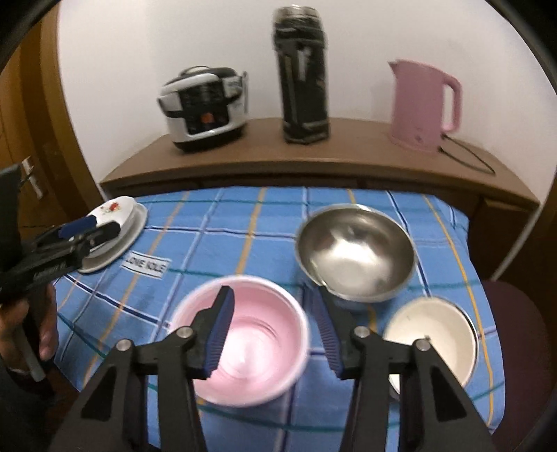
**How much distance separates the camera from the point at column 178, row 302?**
Roughly 23.1 centimeters

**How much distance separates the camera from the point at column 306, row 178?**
Roughly 40.4 centimeters

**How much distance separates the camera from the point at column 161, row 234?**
Roughly 32.8 centimeters

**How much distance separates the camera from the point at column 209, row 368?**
Roughly 6.6 centimeters

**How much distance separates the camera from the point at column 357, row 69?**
Roughly 49.9 centimeters

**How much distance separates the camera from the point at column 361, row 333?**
Roughly 7.1 centimeters

